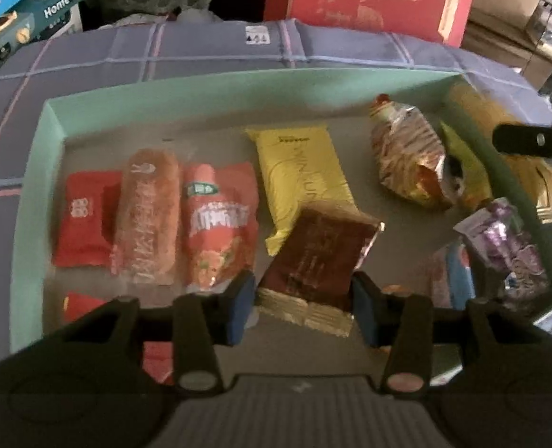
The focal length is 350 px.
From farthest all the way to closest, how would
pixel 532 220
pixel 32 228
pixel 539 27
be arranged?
pixel 539 27 > pixel 532 220 > pixel 32 228

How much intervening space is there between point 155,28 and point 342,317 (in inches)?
15.75

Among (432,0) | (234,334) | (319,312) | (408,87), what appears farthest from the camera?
(432,0)

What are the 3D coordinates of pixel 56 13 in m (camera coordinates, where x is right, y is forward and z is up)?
(-0.470, 0.532, 0.421)

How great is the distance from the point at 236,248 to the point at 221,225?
19 mm

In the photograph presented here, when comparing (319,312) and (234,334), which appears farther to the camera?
(319,312)

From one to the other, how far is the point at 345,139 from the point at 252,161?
0.291ft

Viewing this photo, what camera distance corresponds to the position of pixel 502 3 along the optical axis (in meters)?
0.50

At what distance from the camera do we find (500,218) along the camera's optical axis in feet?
0.74

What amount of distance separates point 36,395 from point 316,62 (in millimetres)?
391

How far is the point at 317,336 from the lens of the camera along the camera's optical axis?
0.701ft

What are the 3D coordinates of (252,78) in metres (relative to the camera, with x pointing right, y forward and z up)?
(-0.020, 0.254, 0.112)

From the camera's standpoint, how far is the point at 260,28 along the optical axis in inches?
15.17

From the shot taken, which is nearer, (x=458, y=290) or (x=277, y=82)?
(x=458, y=290)

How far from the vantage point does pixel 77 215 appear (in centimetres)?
21.4

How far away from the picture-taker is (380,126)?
0.798ft

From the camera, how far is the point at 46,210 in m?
0.21

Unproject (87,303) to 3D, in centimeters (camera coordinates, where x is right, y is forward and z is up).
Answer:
(-11.0, 18.2, -4.8)

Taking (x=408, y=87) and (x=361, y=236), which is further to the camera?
(x=408, y=87)

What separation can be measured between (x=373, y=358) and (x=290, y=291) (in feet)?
0.33

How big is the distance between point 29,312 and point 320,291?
0.535 feet

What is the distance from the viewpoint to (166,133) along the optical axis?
0.887 ft

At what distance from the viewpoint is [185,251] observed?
0.717 feet
